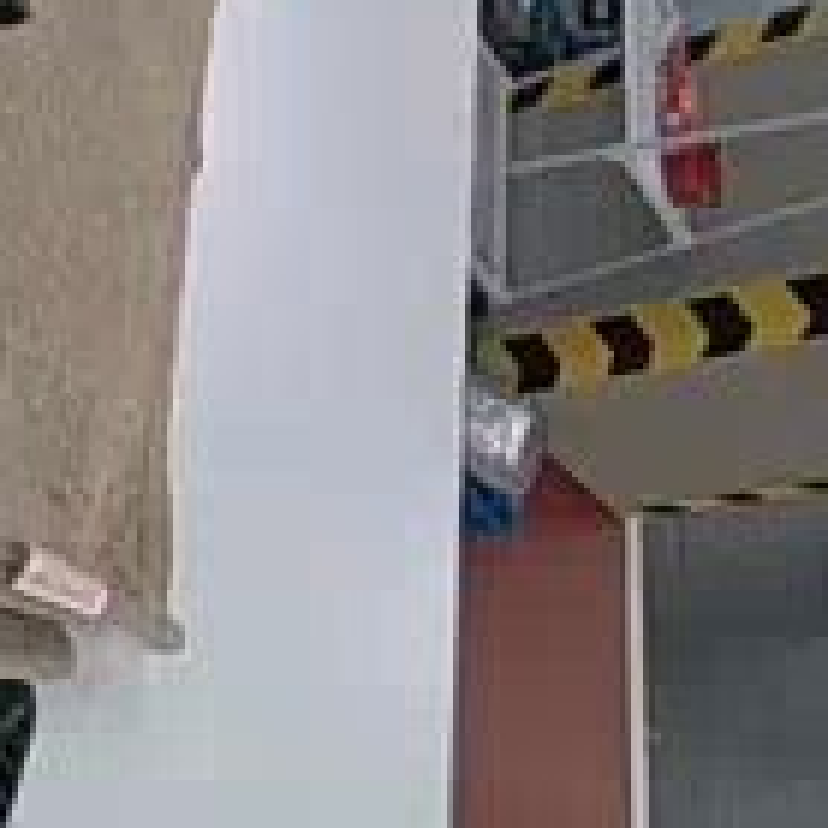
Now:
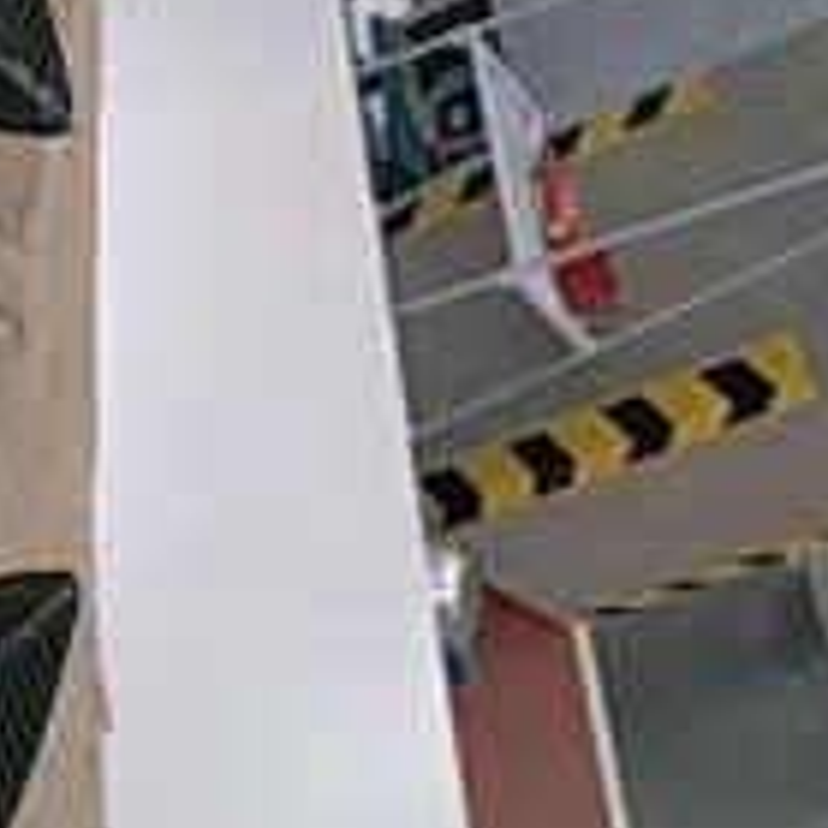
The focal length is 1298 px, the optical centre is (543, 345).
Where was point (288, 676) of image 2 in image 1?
[332, 209]
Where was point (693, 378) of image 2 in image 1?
[780, 285]
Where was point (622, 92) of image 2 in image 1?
[763, 3]
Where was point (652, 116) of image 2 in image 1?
[787, 32]
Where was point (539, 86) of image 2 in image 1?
out of view
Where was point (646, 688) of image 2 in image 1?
[688, 598]
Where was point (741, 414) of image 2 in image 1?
[820, 328]
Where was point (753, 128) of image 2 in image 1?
out of view
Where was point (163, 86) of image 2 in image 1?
out of view
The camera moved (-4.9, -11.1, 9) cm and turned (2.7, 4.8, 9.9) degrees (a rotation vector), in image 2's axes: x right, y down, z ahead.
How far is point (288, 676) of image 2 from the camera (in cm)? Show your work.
In image 1: (332, 209)
Lens distortion: small
With the camera's turn undone = (332, 209) rotated by (-2.7, -4.8, -9.9) degrees = (205, 317)
Disparity in y = 317 - 676 = -359 px
Pixels from centre = 317 - 345 = -28 px
Depth = (focal length · move down - pixels from centre · move ahead) / disparity = (1298 · (-11.1) - (-28) · 9) / (-359) = (-14407.8 - (-252)) / (-359) = -14155.8 / (-359) = 39.4 cm
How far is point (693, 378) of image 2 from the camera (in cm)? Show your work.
In image 1: (780, 285)
Lens distortion: small
With the camera's turn undone = (780, 285) rotated by (-2.7, -4.8, -9.9) degrees = (661, 316)
Disparity in y = 316 - 378 = -62 px
Pixels from centre = 316 - 345 = -29 px
Depth = (focal length · move down - pixels from centre · move ahead) / disparity = (1298 · (-11.1) - (-29) · 9) / (-62) = (-14407.8 - (-261)) / (-62) = -14146.8 / (-62) = 228.2 cm
